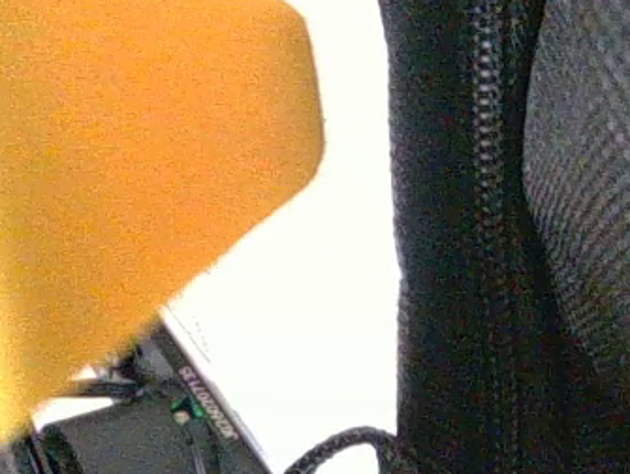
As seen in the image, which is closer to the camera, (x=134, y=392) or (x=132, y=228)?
(x=132, y=228)

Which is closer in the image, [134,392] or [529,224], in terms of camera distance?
[529,224]

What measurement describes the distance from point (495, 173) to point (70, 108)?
0.172ft

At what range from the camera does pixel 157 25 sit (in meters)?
0.05

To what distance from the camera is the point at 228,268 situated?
0.30 meters

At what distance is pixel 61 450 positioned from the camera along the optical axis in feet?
0.97

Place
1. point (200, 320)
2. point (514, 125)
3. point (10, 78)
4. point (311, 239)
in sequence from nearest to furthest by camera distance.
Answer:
1. point (10, 78)
2. point (514, 125)
3. point (311, 239)
4. point (200, 320)

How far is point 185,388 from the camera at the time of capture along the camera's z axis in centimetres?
33.2

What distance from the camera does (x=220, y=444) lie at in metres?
0.31

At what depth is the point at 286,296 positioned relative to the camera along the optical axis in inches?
10.68

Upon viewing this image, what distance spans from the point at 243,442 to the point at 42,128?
0.940ft

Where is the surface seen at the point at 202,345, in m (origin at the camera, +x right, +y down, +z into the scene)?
(-0.051, 0.049, 0.326)

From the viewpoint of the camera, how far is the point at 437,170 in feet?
0.29

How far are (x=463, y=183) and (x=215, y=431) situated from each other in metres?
0.26

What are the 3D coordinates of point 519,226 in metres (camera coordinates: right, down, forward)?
(0.023, -0.001, 0.085)

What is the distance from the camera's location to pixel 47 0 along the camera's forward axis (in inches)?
1.73

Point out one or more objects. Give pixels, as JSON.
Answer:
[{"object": "black zipper pull cord", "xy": [303, 467]}]

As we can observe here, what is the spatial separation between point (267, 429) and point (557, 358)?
225 millimetres
